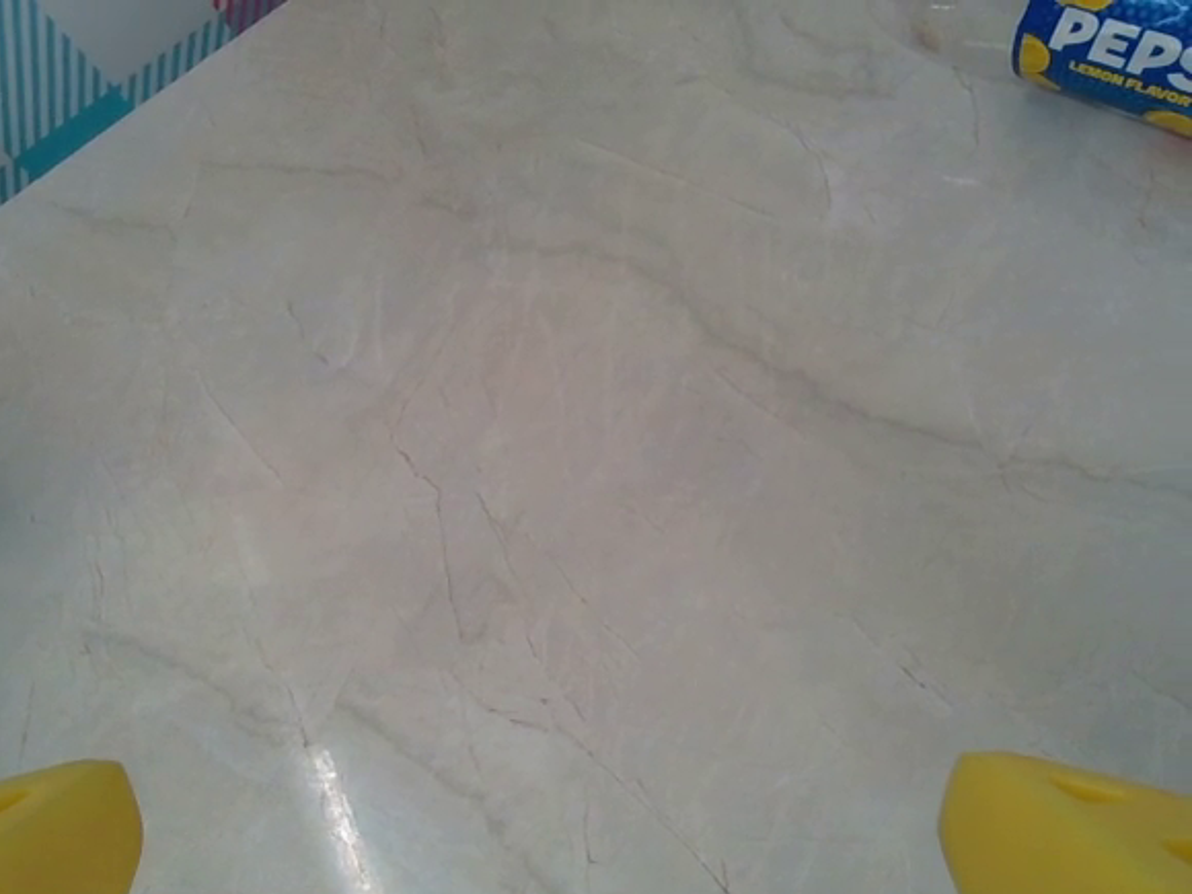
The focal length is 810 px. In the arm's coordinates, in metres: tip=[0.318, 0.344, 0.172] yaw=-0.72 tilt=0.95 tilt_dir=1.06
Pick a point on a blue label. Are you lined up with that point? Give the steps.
Blue label: pixel (1121, 52)
Spot straight below the gripper: (695, 856)
Offset right in the picture ≈ 0.157 m
Offset up in the picture ≈ 0.219 m
Picture right, in the arm's axes = (cos(yaw), sin(yaw)) = (cos(-0.72), sin(-0.72)) = (0.752, -0.659)
Picture up, in the arm's axes = (-sin(yaw), cos(yaw)) = (0.659, 0.752)
Move = offset right · picture right + offset up · picture up = 0.157 · (0.752, -0.659) + 0.219 · (0.659, 0.752) = (0.262, 0.061) m
Goal = tip + move = (0.318, 0.344) + (0.262, 0.061) = (0.580, 0.405) m
Length of the move = √(0.262² + 0.061²) = 0.269 m
Lined up (within 0.02 m)? 0.269 ≥ 0.02, so no
